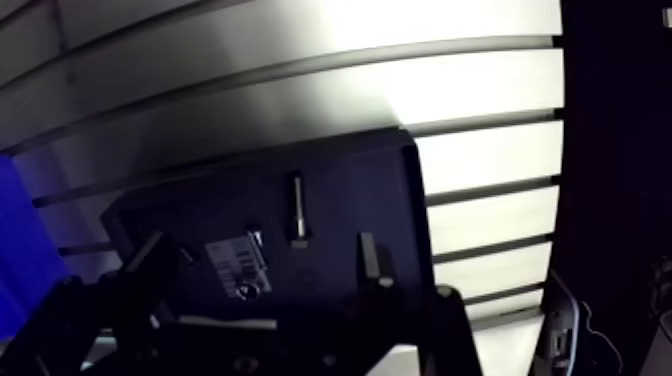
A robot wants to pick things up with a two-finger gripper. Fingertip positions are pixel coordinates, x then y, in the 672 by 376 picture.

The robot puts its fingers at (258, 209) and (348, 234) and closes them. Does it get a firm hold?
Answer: Yes

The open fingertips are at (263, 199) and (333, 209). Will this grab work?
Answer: Yes

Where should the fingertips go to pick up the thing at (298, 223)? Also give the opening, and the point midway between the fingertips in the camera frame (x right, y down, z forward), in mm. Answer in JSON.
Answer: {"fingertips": [[273, 206], [326, 210]], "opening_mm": 34, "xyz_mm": [-21, 6, 245]}

